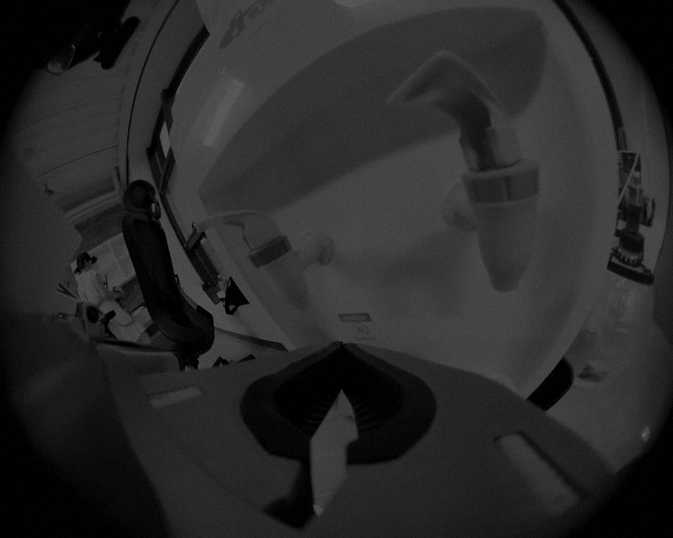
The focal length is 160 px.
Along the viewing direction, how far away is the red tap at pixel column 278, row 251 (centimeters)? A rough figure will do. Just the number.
8
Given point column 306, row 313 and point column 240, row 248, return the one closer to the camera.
point column 240, row 248
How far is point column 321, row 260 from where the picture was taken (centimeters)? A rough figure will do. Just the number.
12
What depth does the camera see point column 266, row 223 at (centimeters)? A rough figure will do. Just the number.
8
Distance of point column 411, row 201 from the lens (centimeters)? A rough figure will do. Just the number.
8
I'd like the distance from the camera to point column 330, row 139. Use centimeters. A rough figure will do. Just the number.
8
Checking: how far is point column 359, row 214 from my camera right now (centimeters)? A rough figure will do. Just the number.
10
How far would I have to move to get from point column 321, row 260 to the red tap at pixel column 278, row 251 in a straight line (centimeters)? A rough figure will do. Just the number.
5
